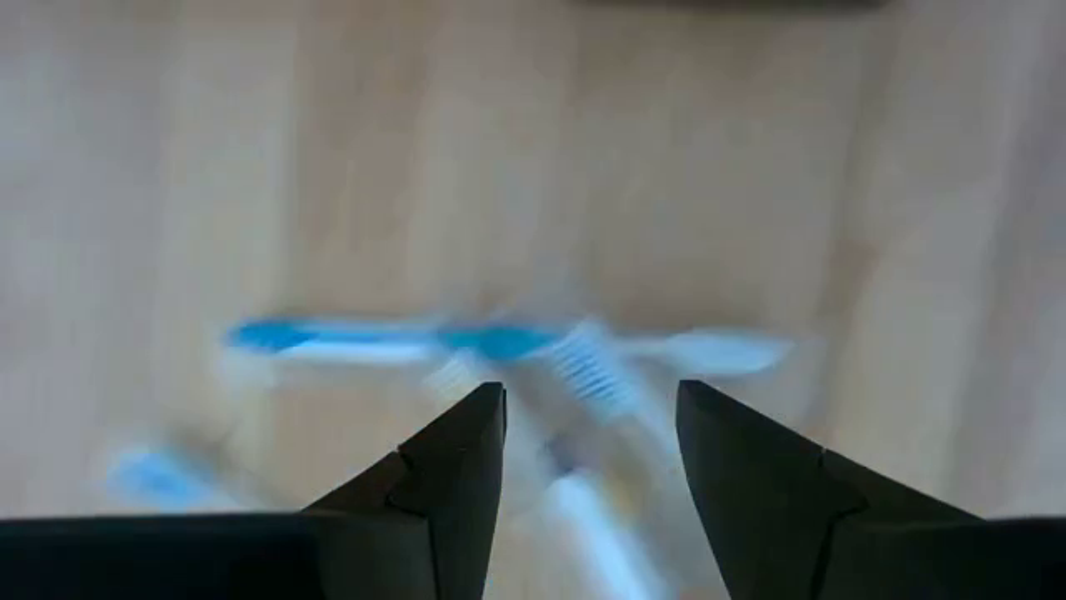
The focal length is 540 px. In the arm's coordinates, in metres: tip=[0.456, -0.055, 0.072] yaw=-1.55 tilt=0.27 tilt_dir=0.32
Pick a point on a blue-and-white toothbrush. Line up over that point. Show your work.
Blue-and-white toothbrush: at (500, 344)
Where the gripper would land: (586, 342)
Gap right in the image ≈ -0.029 m
Gap up in the image ≈ -0.001 m
Image right, in the arm's axes = (cos(yaw), sin(yaw)) = (cos(-1.55), sin(-1.55)) = (0.021, -1.000)
Image up, in the arm's axes = (-sin(yaw), cos(yaw)) = (1.000, 0.021)
Move = gap right * image right + gap up * image up = -0.029 * (0.021, -1.000) + (-0.001) * (1.000, 0.021) = (-0.002, 0.029) m
Target = tip + move = (0.456, -0.055) + (-0.002, 0.029) = (0.454, -0.026) m
Length of the move = sqrt((-0.002)^2 + 0.029^2) = 0.029 m
Lined up already (within 0.02 m)? 0.029 >= 0.02, so no
